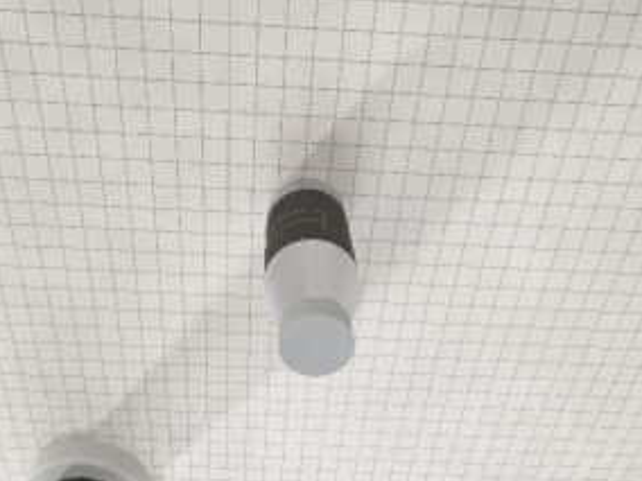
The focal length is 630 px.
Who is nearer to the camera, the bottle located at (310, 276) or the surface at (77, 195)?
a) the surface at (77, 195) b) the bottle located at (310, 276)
b)

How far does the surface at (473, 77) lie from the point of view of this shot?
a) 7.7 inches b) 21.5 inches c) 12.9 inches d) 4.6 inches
c)

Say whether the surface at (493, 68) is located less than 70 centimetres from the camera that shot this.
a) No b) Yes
b)

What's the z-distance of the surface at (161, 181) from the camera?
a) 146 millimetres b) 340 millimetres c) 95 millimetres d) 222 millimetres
b)

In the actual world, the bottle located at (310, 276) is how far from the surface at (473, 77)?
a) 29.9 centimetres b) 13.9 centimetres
b)

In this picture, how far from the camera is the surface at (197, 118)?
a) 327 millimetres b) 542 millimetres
a)

